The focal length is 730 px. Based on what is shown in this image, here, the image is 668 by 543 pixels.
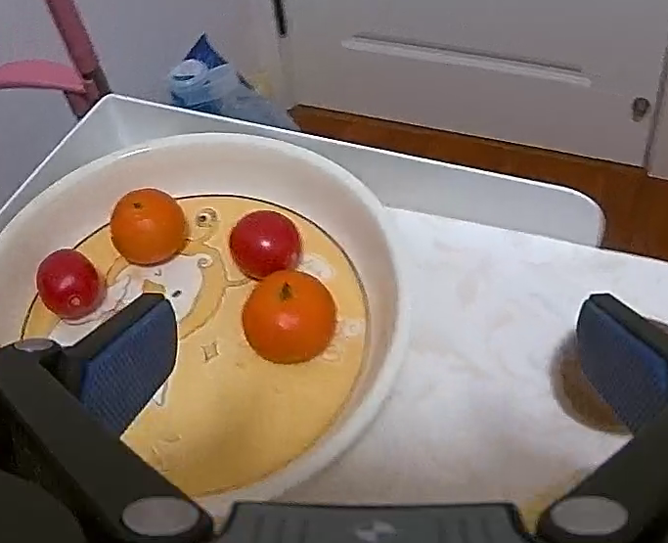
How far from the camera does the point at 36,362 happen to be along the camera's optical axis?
9.1 centimetres

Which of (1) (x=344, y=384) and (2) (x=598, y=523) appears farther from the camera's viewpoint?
(1) (x=344, y=384)

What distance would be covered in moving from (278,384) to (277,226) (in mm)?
70

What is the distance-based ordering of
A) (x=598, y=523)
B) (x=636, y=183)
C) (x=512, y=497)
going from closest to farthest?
(x=598, y=523)
(x=512, y=497)
(x=636, y=183)

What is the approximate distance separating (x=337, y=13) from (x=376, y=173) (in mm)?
1081

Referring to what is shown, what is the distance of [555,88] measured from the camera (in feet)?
4.181

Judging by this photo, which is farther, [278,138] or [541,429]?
[278,138]

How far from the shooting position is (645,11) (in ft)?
3.526

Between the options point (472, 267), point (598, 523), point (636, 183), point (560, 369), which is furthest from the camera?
point (636, 183)

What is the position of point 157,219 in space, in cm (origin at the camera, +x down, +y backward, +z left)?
(-2.2, -33.0, 8.1)

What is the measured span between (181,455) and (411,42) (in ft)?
3.839

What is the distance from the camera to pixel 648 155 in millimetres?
1303

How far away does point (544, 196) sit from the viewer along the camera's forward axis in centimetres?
31.4

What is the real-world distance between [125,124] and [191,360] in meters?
0.147

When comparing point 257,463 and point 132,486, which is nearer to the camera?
point 132,486

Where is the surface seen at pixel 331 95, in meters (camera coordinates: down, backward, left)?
(-0.370, -1.507, 0.007)

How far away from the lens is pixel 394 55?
4.449 ft

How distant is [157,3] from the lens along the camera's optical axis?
1.119 meters

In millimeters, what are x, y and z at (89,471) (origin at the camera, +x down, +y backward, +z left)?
(21, -69, 24)

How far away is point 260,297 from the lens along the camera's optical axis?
29.3cm

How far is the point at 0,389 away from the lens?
82mm

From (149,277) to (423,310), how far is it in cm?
13.0

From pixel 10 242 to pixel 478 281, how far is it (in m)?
0.221
